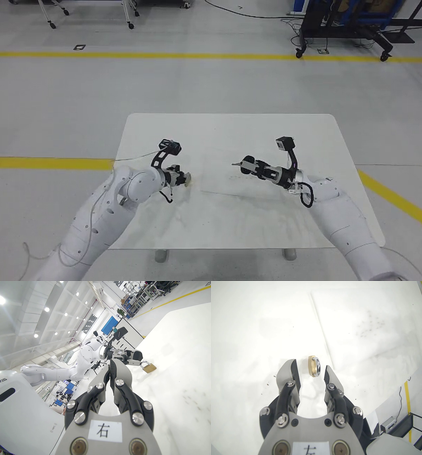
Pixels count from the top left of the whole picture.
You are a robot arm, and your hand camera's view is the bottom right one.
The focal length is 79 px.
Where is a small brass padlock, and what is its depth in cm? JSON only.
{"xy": [311, 367], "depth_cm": 16.1}
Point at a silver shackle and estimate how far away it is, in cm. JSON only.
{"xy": [318, 367], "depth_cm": 13.6}
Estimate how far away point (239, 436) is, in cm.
16.9
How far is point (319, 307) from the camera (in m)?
0.182
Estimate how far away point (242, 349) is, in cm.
15.5
